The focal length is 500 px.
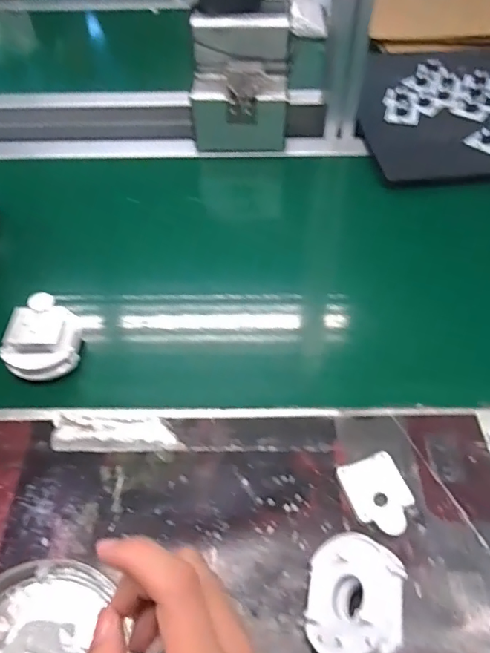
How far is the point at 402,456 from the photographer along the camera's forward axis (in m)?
0.40

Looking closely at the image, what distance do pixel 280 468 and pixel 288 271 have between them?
66.0 cm

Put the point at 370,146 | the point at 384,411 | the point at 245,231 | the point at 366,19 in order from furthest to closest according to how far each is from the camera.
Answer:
the point at 245,231 → the point at 370,146 → the point at 366,19 → the point at 384,411

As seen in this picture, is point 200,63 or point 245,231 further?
point 245,231

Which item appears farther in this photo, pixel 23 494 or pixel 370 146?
pixel 370 146

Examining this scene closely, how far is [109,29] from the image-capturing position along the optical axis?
4.838ft

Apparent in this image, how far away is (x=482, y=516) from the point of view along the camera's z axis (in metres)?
0.37

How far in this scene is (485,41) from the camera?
2.887 feet

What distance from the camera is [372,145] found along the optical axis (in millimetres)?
692

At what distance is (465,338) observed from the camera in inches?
35.10

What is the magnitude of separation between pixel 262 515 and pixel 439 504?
0.13 metres

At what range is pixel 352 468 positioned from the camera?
0.39 m

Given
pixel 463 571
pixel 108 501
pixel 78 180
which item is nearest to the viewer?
pixel 463 571

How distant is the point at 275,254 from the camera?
100.3 cm

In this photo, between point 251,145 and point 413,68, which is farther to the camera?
point 413,68

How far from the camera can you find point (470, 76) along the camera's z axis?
2.566 feet

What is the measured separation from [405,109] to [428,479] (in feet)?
1.82

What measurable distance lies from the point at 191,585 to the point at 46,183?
0.70 m

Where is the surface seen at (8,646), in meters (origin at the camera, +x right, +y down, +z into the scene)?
(-0.154, 0.208, 0.326)

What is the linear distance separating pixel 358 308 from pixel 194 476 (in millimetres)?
687

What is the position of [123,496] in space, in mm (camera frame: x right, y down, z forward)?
(-94, 131, 388)

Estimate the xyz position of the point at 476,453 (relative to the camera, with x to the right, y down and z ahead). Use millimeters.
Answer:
(186, 102, 403)

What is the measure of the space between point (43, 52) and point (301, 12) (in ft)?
2.42
